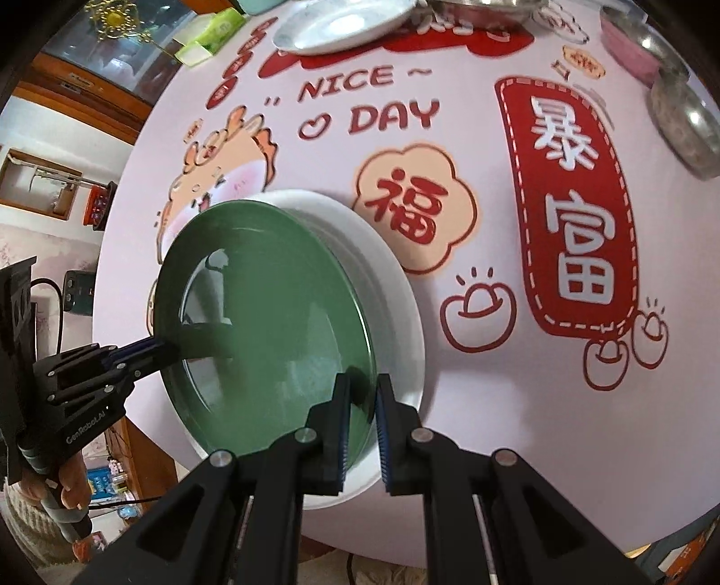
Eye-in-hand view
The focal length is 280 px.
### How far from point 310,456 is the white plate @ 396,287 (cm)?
9.5 centimeters

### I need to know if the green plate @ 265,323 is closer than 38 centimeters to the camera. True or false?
True

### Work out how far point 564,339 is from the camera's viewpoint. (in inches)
5.0 inches

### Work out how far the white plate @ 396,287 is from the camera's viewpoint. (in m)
0.142 meters

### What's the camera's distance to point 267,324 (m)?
0.157 meters

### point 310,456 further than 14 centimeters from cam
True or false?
False

